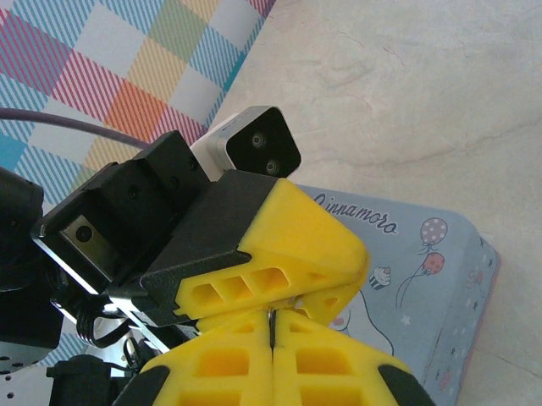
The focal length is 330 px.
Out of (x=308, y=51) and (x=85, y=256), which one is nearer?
(x=85, y=256)

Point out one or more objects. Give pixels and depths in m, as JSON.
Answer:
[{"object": "key", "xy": [271, 319], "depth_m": 0.084}, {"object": "tin", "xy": [424, 271], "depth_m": 0.195}]

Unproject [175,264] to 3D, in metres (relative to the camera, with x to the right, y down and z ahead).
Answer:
(-0.028, 0.019, 0.103)

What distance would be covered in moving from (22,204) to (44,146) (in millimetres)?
492

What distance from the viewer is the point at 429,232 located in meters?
0.20

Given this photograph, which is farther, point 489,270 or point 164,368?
point 489,270

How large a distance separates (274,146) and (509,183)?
0.615 ft

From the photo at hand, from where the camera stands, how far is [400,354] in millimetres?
189

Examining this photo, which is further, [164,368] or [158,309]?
[158,309]

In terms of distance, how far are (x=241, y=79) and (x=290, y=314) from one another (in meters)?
0.59

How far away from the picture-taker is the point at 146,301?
0.11 metres

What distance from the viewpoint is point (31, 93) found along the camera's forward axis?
0.53 meters

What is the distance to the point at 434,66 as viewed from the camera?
0.33 meters

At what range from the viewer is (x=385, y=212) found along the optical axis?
226 mm

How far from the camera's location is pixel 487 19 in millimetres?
304

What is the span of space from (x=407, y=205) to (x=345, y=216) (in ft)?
0.15

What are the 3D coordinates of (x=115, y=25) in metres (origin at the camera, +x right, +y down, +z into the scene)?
(-0.258, -0.304, 0.561)

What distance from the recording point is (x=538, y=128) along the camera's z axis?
9.65 inches
